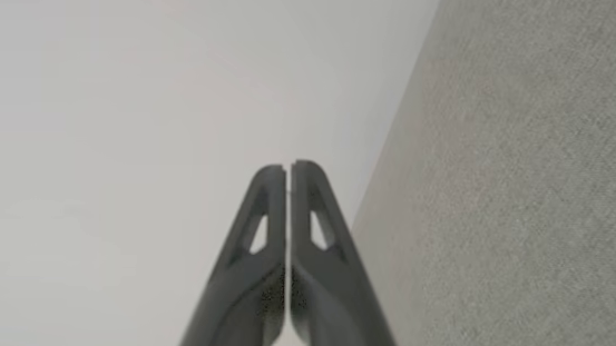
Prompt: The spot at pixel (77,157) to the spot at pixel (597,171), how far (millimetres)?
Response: ~538 millimeters

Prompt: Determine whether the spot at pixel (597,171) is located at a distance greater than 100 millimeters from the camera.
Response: yes

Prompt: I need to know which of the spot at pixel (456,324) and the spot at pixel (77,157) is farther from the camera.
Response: The spot at pixel (77,157) sits farther back.

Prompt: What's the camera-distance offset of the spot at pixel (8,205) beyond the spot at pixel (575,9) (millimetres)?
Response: It's 398 millimeters farther away.

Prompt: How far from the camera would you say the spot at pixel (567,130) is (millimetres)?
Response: Estimated at 226 millimeters.

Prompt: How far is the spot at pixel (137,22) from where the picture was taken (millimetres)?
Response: The depth is 529 millimeters.

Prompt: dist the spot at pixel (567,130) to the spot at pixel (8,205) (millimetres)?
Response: About 604 millimeters apart.

